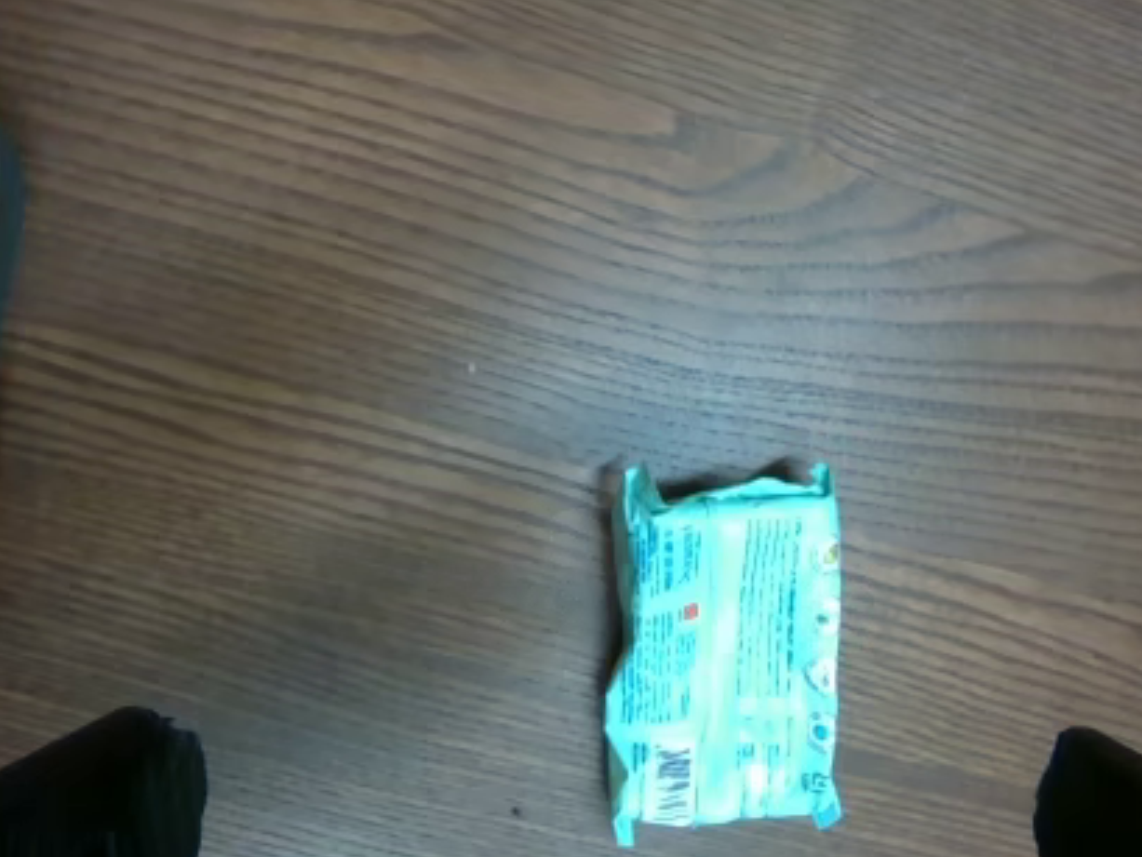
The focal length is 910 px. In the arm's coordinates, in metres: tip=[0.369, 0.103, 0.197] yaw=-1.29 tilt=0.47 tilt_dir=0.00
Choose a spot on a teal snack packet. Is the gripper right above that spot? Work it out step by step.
Teal snack packet: pixel (721, 696)
Spot straight below the gripper: (518, 544)
Gap right in the picture: about 0.064 m
Gap up in the picture: about -0.046 m
Picture right, in the arm's axes = (cos(yaw), sin(yaw)) = (cos(-1.29), sin(-1.29)) = (0.277, -0.961)
Picture up, in the arm's axes = (-sin(yaw), cos(yaw)) = (0.961, 0.277)
Move = gap right * picture right + gap up * picture up = 0.064 * (0.277, -0.961) + (-0.046) * (0.961, 0.277) = (-0.026, -0.074) m
New position = tip + move = (0.369, 0.103) + (-0.026, -0.074) = (0.343, 0.029) m
Length of the move = sqrt((-0.026)^2 + (-0.074)^2) = 0.078 m
Lined up (within 0.02 m)? 0.078 >= 0.02, so no
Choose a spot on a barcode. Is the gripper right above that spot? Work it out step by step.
Barcode: pixel (671, 777)
Spot straight below the gripper: (518, 544)
Gap right in the picture: about 0.049 m
Gap up in the picture: about -0.073 m
Picture right, in the arm's axes = (cos(yaw), sin(yaw)) = (cos(-1.29), sin(-1.29)) = (0.277, -0.961)
Picture up, in the arm's axes = (-sin(yaw), cos(yaw)) = (0.961, 0.277)
Move = gap right * picture right + gap up * picture up = 0.049 * (0.277, -0.961) + (-0.073) * (0.961, 0.277) = (-0.057, -0.067) m
New position = tip + move = (0.369, 0.103) + (-0.057, -0.067) = (0.312, 0.036) m
Length of the move = sqrt((-0.057)^2 + (-0.067)^2) = 0.088 m
Lined up (within 0.02 m)? 0.088 >= 0.02, so no
